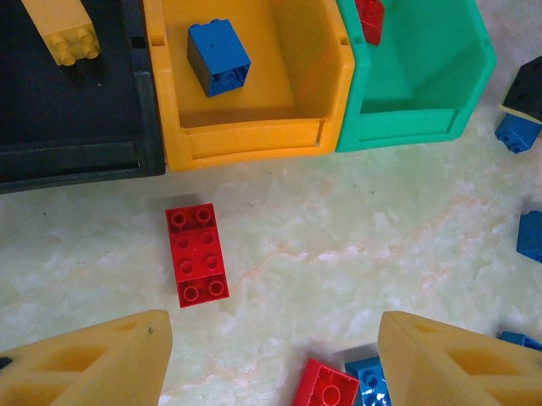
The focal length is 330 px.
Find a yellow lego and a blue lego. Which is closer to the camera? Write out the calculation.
Yellow lego: at (63, 30), depth ≈ 20.9 cm
Blue lego: at (218, 57), depth ≈ 23.2 cm
Compare the depths: 20.9 < 23.2
Closer: yellow lego
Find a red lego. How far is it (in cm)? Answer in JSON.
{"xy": [370, 18], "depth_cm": 29.7}
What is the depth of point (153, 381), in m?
0.08
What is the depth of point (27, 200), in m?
0.21
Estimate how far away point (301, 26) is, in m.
0.25
